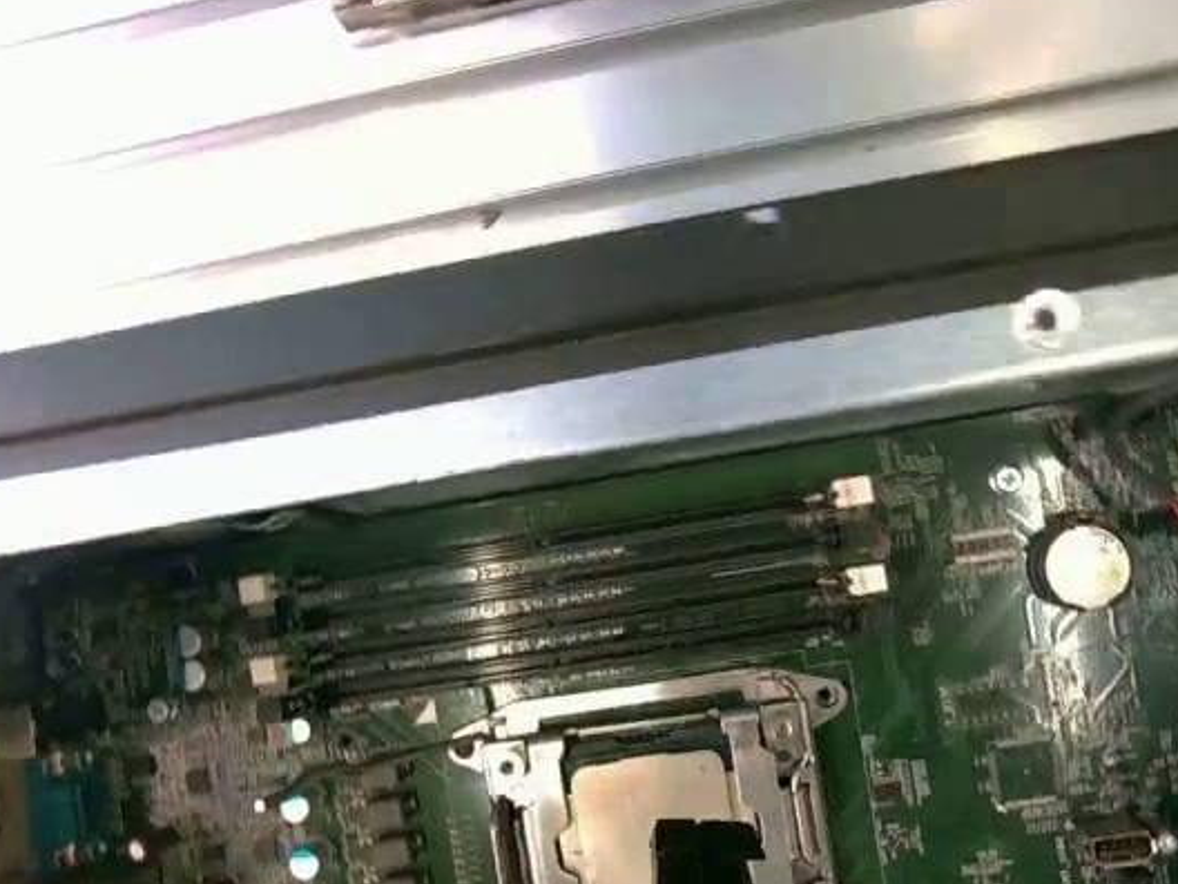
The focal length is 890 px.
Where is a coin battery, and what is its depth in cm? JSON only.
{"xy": [1078, 561], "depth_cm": 21.4}
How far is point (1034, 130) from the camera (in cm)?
24.1
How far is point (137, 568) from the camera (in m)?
0.240
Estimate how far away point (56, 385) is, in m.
0.081
